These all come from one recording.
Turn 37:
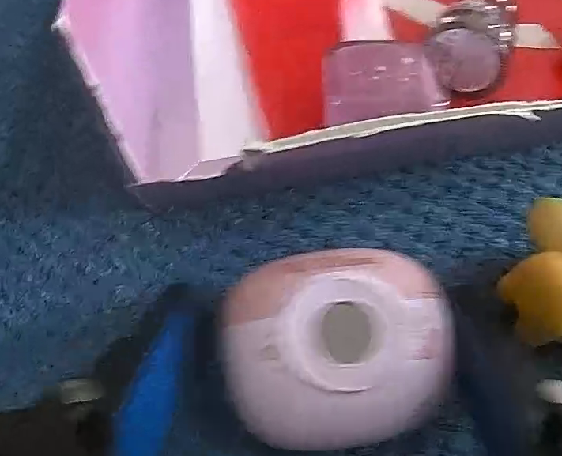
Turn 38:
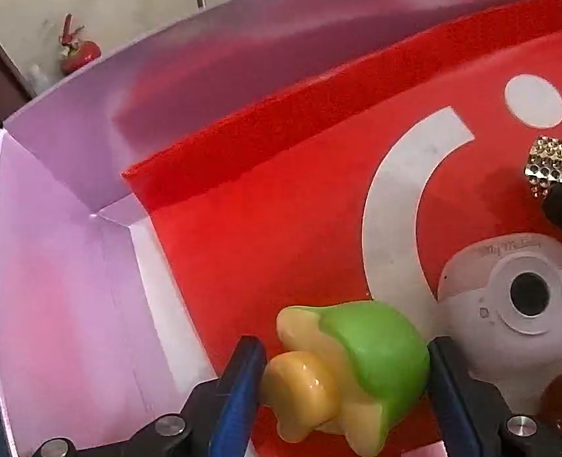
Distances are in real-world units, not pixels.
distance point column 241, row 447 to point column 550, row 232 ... 0.13m
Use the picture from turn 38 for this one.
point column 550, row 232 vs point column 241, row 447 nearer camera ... Point column 241, row 447
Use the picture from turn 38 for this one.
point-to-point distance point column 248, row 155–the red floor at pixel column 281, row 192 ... 0.02m
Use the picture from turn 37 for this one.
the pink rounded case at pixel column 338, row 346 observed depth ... 0.10m
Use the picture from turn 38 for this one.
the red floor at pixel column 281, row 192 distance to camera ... 0.16m
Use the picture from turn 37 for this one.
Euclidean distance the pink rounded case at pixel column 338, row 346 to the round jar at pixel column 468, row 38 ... 0.11m
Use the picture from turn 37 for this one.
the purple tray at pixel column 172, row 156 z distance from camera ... 0.15m
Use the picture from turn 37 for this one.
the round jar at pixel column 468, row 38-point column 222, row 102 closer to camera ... The round jar at pixel column 468, row 38
